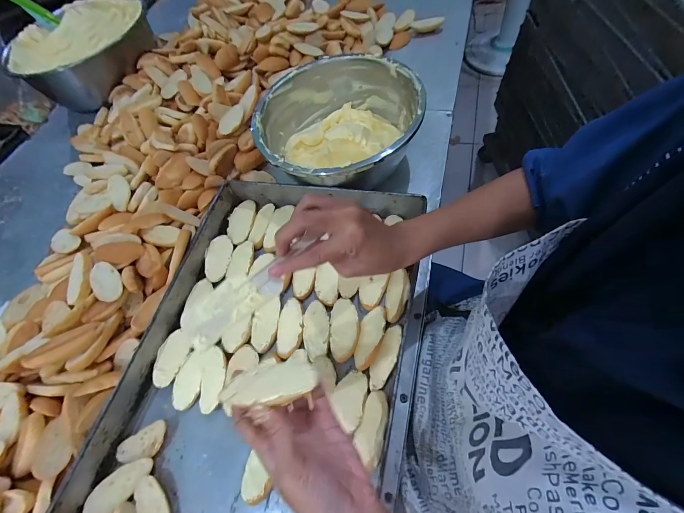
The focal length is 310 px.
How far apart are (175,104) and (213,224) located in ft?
1.276

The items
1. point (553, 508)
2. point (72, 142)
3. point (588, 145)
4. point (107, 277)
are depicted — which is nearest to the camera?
point (553, 508)

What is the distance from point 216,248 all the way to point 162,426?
0.273 metres

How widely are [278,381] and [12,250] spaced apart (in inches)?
29.69

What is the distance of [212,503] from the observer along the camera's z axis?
1.264ft

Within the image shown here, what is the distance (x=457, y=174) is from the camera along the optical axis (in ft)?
4.559

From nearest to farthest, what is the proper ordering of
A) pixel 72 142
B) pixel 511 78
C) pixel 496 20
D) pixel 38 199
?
pixel 38 199, pixel 72 142, pixel 511 78, pixel 496 20

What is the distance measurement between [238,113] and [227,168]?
0.130 metres

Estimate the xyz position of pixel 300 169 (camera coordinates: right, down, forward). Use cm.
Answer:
(-6.3, -13.3, 47.2)

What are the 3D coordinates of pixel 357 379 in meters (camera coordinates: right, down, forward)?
(0.020, 0.167, 0.421)

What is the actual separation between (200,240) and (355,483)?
0.424 m

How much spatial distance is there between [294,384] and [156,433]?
0.305 meters

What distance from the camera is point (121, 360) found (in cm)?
45.7

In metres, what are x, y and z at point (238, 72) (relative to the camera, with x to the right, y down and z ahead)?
(-0.271, -0.480, 0.811)

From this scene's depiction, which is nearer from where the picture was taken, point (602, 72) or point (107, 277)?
point (107, 277)

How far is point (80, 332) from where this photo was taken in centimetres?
43.3

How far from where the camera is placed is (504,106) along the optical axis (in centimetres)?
116.3

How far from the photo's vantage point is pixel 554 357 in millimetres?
197

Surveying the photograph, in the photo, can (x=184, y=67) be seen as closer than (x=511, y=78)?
Yes

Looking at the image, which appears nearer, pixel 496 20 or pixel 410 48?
pixel 410 48

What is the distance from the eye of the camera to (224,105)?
65.3 cm

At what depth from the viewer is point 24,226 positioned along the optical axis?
678 mm

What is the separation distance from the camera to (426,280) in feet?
1.550
